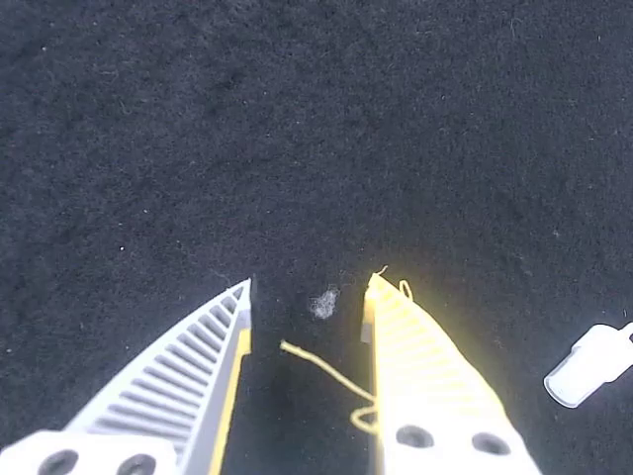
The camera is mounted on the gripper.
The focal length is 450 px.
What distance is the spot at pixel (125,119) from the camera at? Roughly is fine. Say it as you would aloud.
one hundred fifty-four millimetres
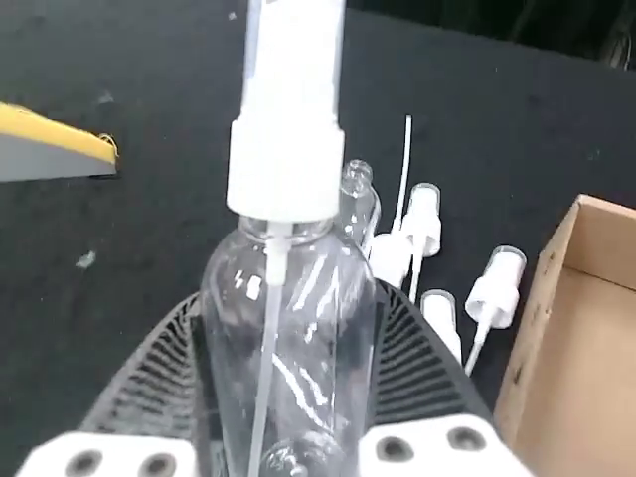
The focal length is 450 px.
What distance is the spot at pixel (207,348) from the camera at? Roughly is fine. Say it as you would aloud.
one hundred twelve millimetres
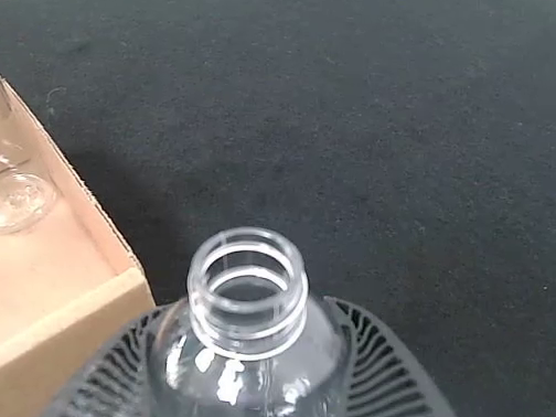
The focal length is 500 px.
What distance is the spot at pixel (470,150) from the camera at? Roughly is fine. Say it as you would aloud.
three hundred thirteen millimetres
